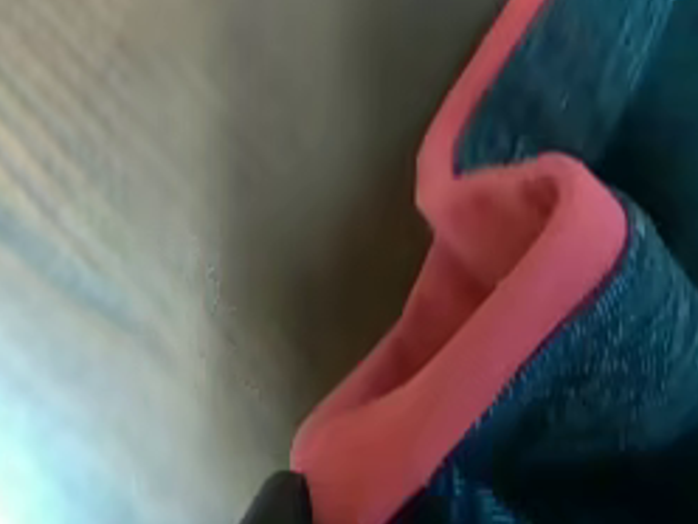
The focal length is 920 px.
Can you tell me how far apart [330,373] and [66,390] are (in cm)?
7.0

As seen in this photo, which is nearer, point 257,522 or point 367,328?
point 257,522

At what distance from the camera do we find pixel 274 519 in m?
0.08

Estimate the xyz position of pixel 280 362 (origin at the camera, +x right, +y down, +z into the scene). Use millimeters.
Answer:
(-19, 27, 251)

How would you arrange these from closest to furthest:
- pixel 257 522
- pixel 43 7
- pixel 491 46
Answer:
pixel 257 522, pixel 43 7, pixel 491 46

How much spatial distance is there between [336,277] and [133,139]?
0.221 ft

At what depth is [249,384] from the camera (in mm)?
248

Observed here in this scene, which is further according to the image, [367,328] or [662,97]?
[662,97]

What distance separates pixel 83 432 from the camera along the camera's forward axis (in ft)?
0.78

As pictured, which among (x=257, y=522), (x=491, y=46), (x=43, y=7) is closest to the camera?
(x=257, y=522)

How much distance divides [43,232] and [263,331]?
6.4cm

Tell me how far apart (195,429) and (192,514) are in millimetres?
22

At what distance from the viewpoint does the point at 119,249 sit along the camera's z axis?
24.2cm

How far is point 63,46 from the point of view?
0.24m

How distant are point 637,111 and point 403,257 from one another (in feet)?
0.30

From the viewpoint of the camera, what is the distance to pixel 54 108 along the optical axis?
0.788 feet

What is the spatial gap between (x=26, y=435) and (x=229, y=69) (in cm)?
11.1

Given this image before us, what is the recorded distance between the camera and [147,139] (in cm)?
24.6

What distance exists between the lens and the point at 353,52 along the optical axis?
0.858 ft

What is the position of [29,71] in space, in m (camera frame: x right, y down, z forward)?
(-0.086, -0.051, 0.239)

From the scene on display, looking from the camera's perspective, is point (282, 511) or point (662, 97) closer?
point (282, 511)

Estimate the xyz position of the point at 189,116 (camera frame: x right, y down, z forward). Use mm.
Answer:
(-44, -40, 249)

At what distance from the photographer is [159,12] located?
0.25 metres
